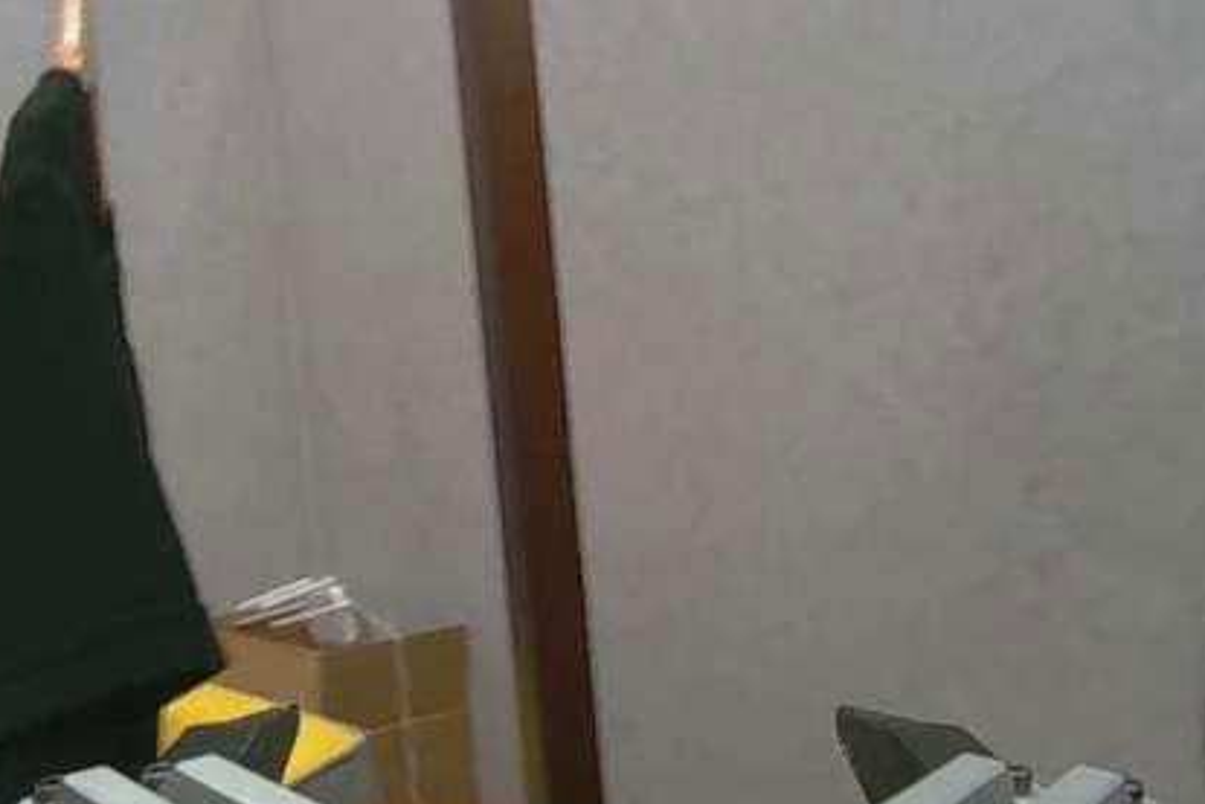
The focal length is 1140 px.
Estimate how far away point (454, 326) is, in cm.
201.0
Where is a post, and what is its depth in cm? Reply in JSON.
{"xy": [486, 24], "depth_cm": 61.0}
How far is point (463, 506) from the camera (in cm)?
203.1
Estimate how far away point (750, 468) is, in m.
1.509
